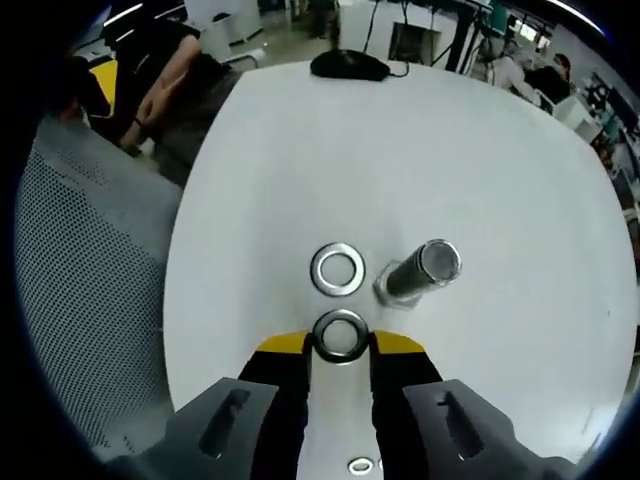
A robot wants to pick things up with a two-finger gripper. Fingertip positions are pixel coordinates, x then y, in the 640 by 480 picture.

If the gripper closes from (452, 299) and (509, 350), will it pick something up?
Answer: No

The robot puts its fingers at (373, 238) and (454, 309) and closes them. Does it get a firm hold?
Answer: Yes

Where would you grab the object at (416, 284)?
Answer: [[388, 251], [439, 300]]

